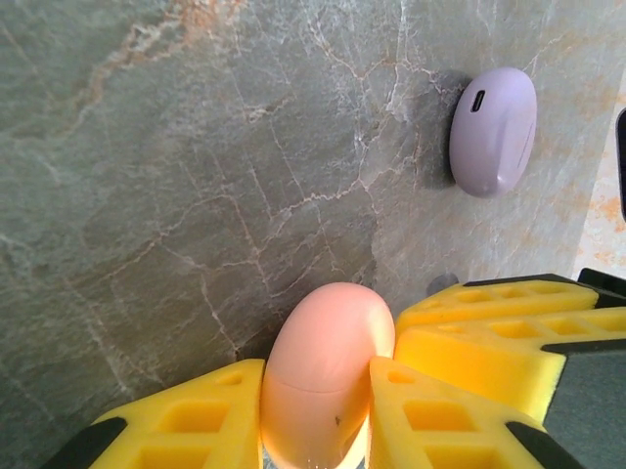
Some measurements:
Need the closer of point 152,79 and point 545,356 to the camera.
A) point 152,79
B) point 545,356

A

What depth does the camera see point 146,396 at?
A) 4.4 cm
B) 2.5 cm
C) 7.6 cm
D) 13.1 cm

C

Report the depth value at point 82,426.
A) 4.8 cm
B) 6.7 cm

B

